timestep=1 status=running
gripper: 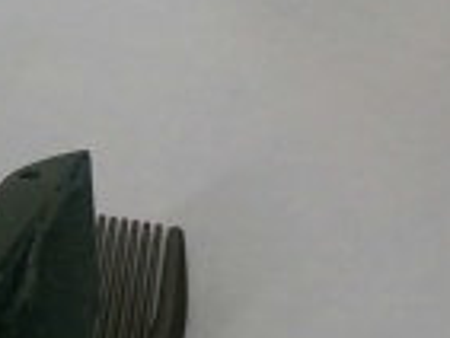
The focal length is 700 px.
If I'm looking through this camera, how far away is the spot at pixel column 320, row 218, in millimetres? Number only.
188
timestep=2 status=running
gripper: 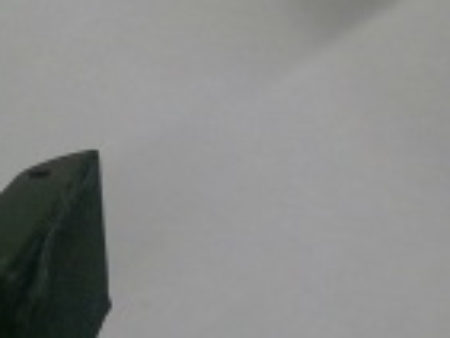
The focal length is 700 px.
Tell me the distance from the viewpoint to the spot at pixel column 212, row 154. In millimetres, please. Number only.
225
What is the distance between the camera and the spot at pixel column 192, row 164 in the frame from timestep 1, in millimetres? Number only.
185
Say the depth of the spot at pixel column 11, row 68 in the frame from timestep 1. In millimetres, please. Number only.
185
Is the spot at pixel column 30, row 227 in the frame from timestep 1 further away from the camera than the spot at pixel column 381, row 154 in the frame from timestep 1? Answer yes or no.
no
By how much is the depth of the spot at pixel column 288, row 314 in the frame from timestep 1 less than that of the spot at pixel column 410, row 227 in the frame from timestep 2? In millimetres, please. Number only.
65
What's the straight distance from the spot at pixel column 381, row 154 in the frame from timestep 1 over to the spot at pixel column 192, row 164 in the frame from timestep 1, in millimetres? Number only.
60
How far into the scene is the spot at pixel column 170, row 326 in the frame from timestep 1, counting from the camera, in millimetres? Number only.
154
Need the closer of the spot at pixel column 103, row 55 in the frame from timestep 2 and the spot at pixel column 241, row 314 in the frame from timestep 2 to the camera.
spot at pixel column 241, row 314 in the frame from timestep 2
